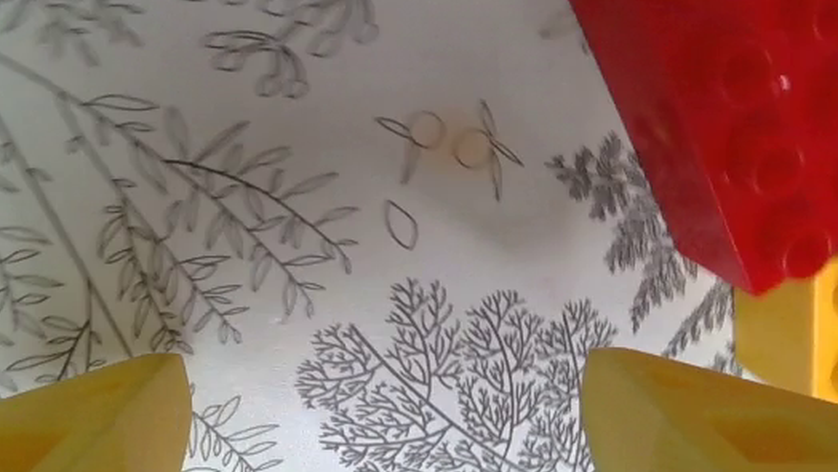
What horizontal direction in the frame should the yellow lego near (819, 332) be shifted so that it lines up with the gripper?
left
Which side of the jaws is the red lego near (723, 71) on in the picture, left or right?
right
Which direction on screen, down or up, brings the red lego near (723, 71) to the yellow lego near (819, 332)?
down
